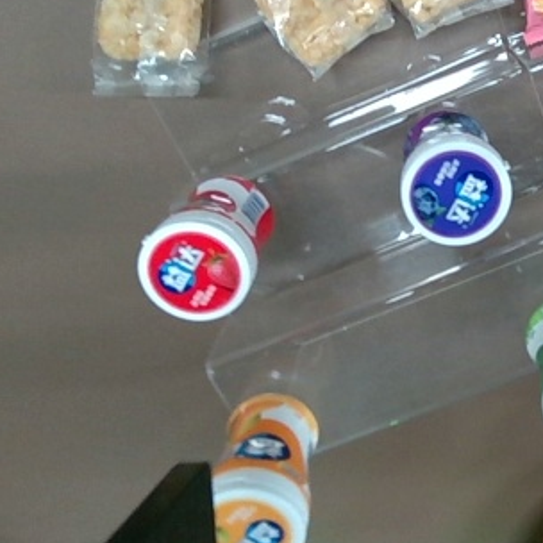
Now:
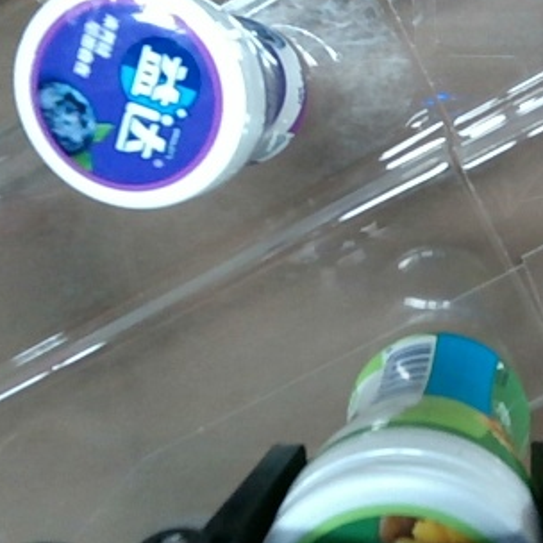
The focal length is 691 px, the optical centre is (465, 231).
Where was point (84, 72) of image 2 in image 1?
[439, 183]
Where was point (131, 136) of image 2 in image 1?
[454, 213]
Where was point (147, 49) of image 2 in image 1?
[470, 175]
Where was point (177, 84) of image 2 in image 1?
[481, 192]
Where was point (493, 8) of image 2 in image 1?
out of view
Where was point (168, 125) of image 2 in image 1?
[473, 210]
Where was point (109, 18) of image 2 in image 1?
[455, 160]
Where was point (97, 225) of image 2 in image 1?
[294, 194]
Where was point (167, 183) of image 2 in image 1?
[466, 235]
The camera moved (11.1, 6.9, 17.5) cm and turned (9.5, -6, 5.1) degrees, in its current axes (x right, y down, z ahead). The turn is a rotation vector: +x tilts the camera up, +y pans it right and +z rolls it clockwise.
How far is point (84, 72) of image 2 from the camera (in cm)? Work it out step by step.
In image 1: (439, 183)
Lens distortion: small
With the camera's turn undone = (439, 183) rotated by (-9.5, 6, -5.1) degrees = (512, 297)
Disparity in x = 512 - 84 = 428 px
Pixels from centre = 512 - 465 = 47 px
Depth = (focal length * move right - pixels from centre * move ahead) / disparity = (691 * 11.1 - 47 * 17.5) / 428 = (7670.1 - 822.5) / 428 = 6847.6 / 428 = 16.0 cm
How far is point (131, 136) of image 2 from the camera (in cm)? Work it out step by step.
In image 1: (454, 213)
Lens distortion: small
With the camera's turn undone = (454, 213) rotated by (-9.5, 6, -5.1) degrees = (530, 326)
Disparity in x = 530 - 131 = 399 px
Pixels from centre = 530 - 465 = 65 px
Depth = (focal length * move right - pixels from centre * move ahead) / disparity = (691 * 11.1 - 65 * 17.5) / 399 = (7670.1 - 1137.5) / 399 = 6532.6 / 399 = 16.4 cm
